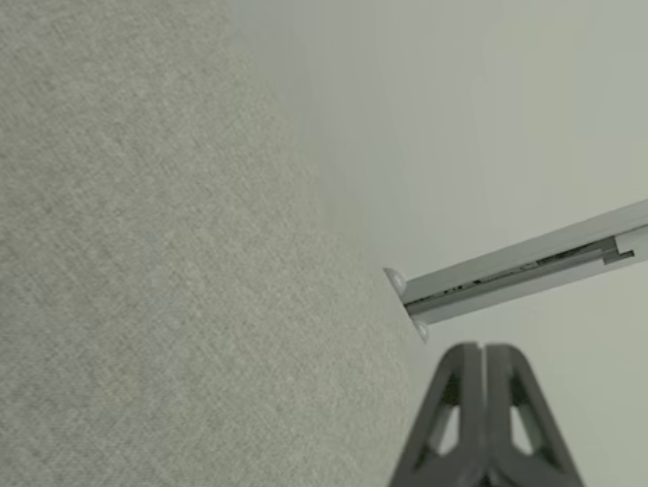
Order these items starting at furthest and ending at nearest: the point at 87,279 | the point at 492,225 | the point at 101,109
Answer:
1. the point at 492,225
2. the point at 101,109
3. the point at 87,279

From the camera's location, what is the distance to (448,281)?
811mm

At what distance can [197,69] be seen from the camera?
0.328 m

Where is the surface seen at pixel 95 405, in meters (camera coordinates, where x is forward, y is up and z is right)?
(0.204, -0.045, -0.061)

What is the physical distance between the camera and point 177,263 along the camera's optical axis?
0.258 m

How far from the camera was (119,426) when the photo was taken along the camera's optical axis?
0.680 feet

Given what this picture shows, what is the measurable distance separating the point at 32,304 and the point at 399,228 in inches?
24.31

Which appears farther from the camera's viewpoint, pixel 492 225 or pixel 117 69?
pixel 492 225

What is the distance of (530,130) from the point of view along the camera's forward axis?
70.3 cm

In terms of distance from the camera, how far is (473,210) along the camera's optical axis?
2.495 feet

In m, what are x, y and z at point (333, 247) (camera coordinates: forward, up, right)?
(0.384, -0.002, 0.006)

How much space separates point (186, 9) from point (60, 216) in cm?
15.8

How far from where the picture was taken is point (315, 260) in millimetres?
356

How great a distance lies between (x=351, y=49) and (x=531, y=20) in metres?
0.183

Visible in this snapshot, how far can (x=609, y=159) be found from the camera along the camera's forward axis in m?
0.691

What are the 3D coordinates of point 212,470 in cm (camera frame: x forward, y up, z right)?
(23.0, -7.4, -3.5)

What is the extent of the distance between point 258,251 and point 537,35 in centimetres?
47.3

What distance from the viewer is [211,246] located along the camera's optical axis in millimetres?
280

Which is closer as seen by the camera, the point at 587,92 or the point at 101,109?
the point at 101,109

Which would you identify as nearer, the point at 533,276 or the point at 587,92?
the point at 587,92

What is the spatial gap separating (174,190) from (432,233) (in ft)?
1.780

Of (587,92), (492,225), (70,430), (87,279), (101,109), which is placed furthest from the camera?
(492,225)

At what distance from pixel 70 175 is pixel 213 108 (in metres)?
0.106
